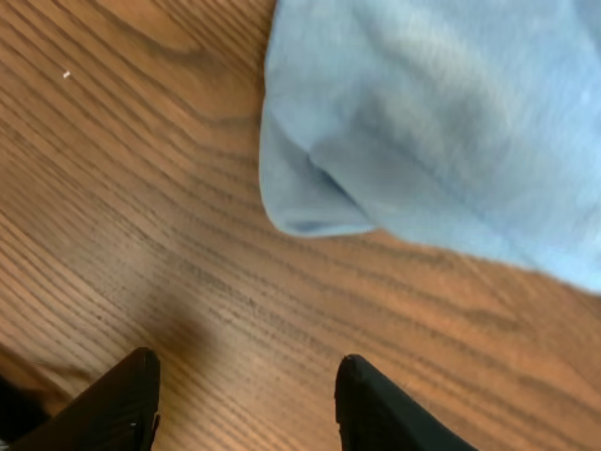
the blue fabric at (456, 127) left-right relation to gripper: Right.
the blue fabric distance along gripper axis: 3.5 inches.
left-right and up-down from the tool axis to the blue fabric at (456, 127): 3.2 inches to the right, then 1.5 inches up.
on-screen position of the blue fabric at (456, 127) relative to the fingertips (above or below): Above.
